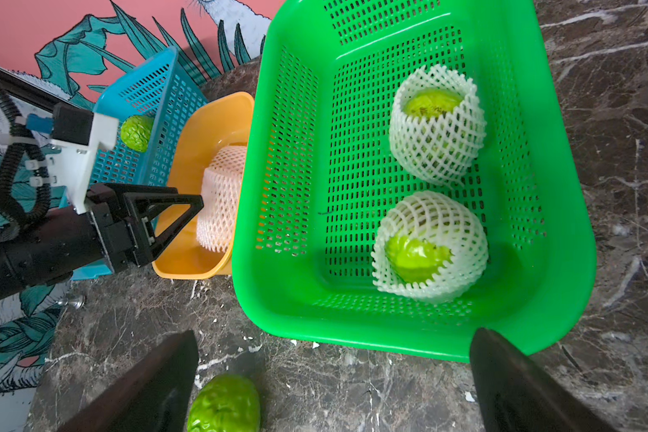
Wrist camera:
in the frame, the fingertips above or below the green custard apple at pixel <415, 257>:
below
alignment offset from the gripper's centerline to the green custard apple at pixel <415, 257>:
right 0.058 m, then down 0.039 m
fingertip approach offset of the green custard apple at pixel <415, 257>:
0.091 m
